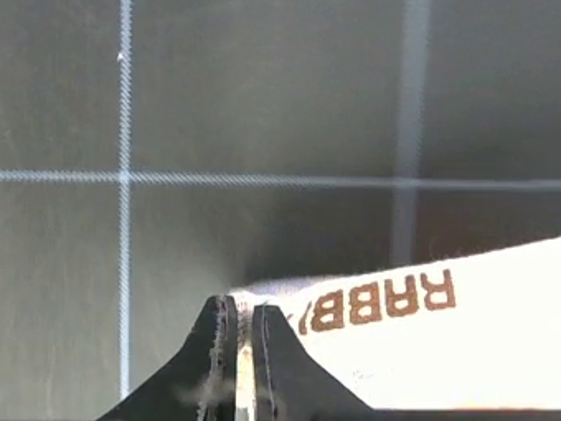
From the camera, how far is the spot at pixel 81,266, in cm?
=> 22.8
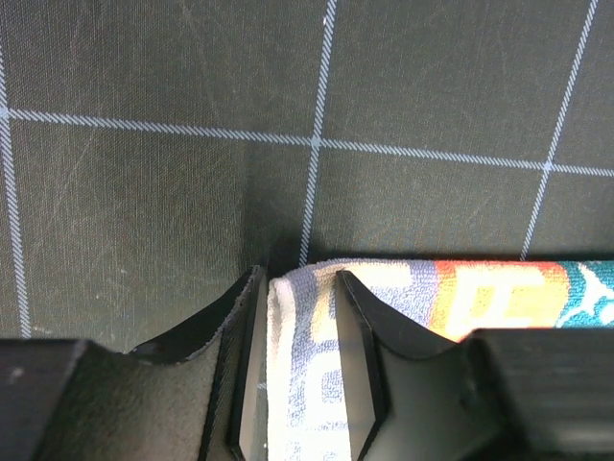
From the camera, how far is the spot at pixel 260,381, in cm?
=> 16.7
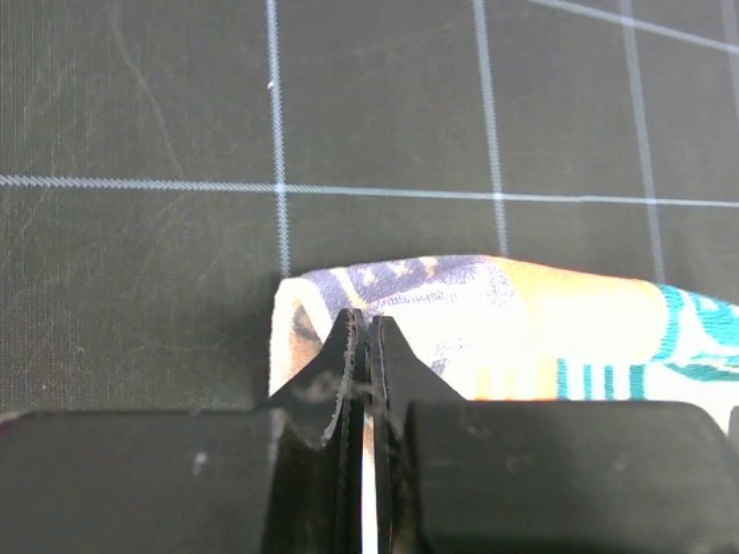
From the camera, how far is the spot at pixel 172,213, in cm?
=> 18.3
